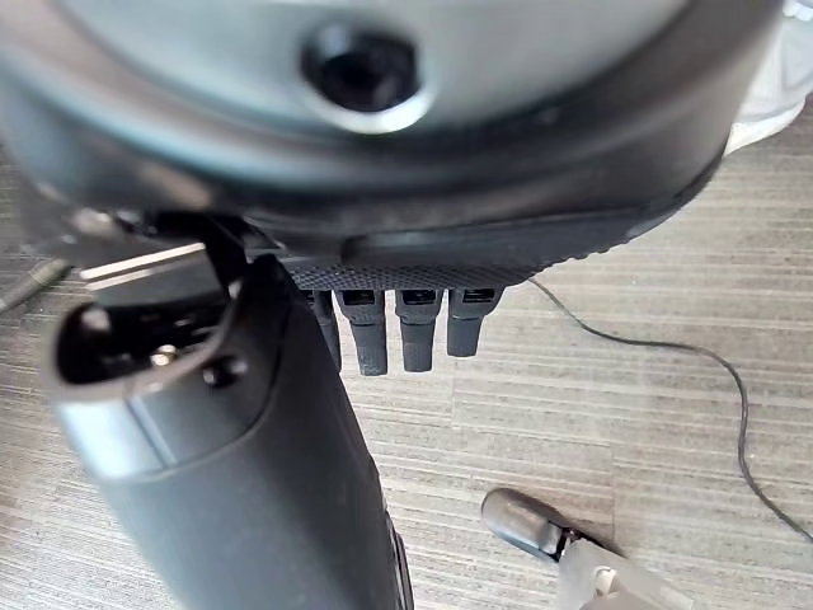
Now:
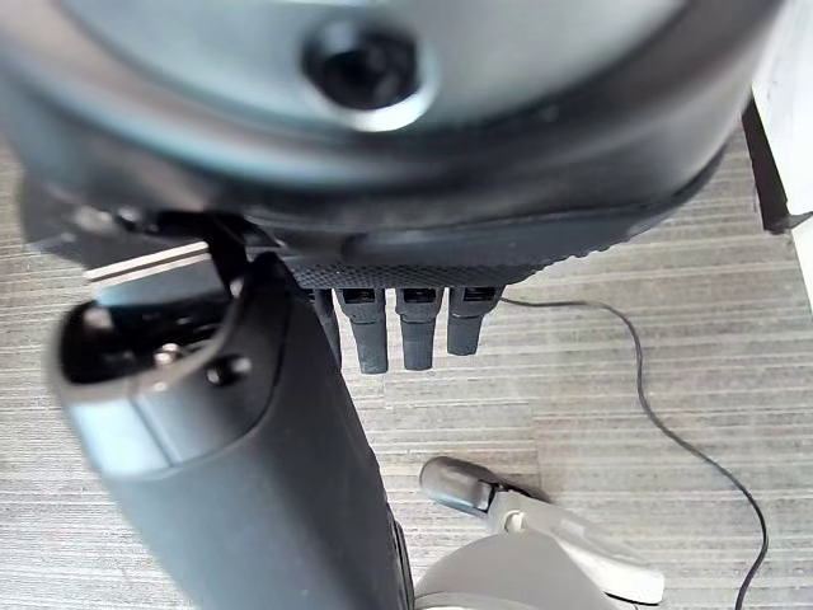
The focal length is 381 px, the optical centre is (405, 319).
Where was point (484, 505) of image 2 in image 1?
[552, 549]
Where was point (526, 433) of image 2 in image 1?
[603, 479]
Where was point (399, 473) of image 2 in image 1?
[460, 497]
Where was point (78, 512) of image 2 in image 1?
hidden
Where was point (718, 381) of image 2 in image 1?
out of view
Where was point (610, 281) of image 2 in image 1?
[716, 326]
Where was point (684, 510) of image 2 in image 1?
[773, 588]
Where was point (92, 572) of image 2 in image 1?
hidden
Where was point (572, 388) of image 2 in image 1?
[660, 437]
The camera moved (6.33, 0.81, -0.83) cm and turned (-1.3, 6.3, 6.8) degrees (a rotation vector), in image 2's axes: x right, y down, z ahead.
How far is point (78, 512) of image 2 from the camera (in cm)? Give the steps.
Same point in image 1: hidden, so can't triangulate
Depth ≈ 73.6 cm
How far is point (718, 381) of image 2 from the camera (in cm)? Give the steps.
Same point in image 1: out of view, so can't triangulate
Depth ≈ 60.2 cm
